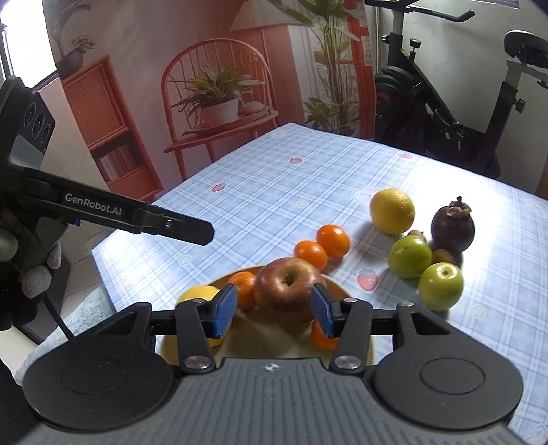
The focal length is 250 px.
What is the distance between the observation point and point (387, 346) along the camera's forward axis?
0.197 m

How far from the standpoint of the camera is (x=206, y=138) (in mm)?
899

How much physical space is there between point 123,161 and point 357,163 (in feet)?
2.633

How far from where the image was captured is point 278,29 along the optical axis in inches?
28.96

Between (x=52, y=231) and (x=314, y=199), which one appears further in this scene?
(x=314, y=199)

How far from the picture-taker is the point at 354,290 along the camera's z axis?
0.827 ft

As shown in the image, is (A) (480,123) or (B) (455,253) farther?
(A) (480,123)

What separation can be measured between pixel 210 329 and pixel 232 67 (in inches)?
36.26

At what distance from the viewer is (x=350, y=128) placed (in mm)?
1077

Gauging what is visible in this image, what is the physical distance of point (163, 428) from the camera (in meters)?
0.032

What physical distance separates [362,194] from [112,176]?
2.873ft

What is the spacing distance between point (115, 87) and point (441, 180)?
3.113ft

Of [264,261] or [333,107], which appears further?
[333,107]

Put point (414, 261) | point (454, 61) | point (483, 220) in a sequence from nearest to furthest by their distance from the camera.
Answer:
point (414, 261), point (483, 220), point (454, 61)

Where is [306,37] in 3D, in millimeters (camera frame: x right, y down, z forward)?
(131, -730, 782)

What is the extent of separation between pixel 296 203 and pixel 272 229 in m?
0.063

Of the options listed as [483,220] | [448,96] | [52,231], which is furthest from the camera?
[448,96]

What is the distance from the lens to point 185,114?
0.818 meters

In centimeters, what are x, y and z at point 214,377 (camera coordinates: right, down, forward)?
(-1.3, 3.4, 5.0)

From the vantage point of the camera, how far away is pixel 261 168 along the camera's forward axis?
49.3 centimetres

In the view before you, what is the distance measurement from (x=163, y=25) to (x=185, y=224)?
84.3 cm

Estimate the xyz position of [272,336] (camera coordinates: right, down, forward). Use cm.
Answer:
(0.0, 10.4, 22.7)

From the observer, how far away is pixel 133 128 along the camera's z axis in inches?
29.91
